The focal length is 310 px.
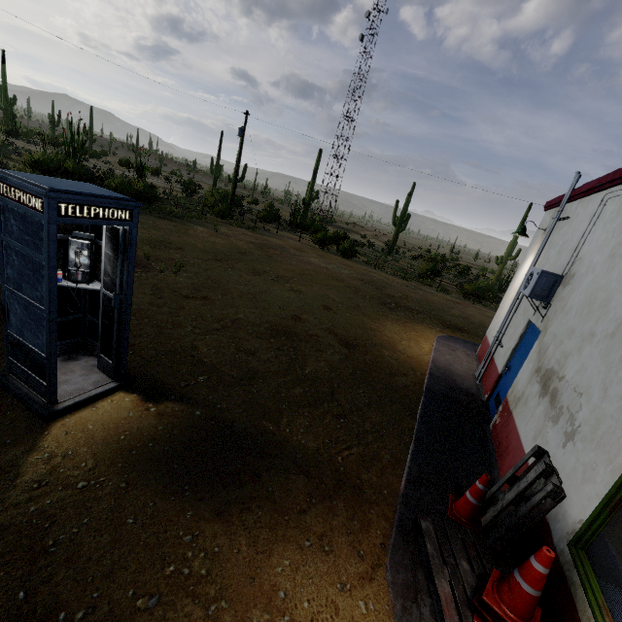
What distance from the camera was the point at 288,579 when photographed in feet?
9.45

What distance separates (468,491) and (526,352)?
3.53 m

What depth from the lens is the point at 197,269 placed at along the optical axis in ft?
36.7

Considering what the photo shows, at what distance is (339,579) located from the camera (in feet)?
9.83

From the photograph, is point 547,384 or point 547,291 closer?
point 547,384

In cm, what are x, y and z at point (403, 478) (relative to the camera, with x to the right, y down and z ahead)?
(134, 242, 448)

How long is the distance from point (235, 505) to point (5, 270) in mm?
3808

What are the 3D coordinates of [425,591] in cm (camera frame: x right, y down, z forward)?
(115, 282, 313)

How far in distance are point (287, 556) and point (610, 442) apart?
3.28m

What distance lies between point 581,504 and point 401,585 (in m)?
1.91

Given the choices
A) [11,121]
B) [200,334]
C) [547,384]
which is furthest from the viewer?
[11,121]

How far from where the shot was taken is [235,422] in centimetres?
462

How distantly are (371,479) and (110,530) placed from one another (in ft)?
10.1

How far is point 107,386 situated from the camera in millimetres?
4383

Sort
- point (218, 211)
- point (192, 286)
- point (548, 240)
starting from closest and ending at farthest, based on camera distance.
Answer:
point (548, 240) < point (192, 286) < point (218, 211)

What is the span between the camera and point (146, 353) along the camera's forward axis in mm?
5617

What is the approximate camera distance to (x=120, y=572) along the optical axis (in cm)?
263

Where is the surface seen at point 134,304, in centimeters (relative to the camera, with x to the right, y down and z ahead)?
(-412, -15, 727)

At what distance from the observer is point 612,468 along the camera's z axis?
2.79 meters

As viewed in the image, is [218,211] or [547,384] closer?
[547,384]

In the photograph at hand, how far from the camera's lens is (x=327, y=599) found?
9.29 feet

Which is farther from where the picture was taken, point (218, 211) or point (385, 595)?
point (218, 211)

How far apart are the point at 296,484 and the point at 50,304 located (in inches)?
137
